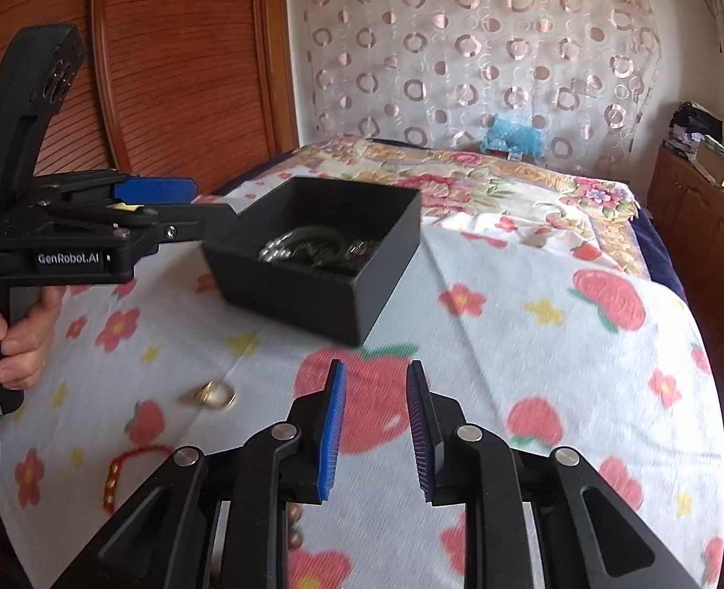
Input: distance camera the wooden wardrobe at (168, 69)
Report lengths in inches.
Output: 27.0 in.
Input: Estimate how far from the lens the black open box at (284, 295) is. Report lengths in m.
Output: 0.200 m.
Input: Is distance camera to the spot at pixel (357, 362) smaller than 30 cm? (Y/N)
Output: Y.
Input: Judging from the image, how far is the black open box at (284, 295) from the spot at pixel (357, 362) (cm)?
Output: 6.2 cm.
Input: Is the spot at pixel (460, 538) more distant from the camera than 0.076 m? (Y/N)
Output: Y.
